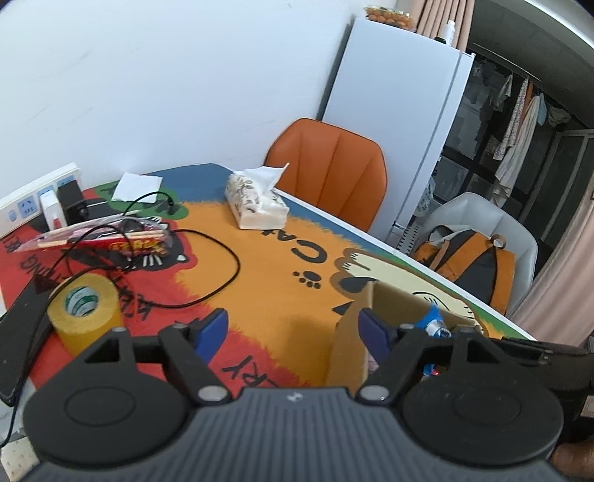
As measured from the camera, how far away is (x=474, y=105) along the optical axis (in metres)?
2.491

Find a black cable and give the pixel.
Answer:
[238,266]

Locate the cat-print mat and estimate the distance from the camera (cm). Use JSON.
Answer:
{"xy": [267, 260], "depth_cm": 43.4}

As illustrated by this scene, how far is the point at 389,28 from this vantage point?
0.827 m

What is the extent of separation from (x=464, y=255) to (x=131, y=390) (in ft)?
3.043

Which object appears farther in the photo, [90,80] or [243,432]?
[90,80]

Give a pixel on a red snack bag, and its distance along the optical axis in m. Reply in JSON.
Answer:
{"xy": [111, 237], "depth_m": 0.302}

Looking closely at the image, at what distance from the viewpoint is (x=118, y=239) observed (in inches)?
12.26

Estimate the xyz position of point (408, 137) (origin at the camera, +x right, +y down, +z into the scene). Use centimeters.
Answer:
(46.6, -44.8, 99.8)

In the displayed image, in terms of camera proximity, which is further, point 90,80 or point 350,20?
point 350,20

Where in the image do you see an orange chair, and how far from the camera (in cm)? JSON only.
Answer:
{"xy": [330, 167], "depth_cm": 106.8}

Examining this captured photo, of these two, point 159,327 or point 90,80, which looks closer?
point 159,327

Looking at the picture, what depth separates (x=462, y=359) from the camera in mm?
68

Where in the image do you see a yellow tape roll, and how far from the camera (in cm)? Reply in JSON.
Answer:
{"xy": [85, 312], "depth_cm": 20.3}

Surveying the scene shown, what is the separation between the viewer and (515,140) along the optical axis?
171.7 cm

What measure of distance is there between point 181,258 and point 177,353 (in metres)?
0.326

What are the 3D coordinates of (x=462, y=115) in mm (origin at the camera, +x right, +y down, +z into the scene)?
(1962, -1545, 2531)

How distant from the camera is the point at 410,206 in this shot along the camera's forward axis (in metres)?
1.106

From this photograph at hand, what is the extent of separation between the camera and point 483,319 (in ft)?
1.529

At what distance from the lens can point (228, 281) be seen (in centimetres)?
36.5

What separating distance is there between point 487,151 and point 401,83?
73.66 inches

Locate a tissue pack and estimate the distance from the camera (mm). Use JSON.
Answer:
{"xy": [256, 204], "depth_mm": 466}

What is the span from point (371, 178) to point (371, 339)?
3.226ft
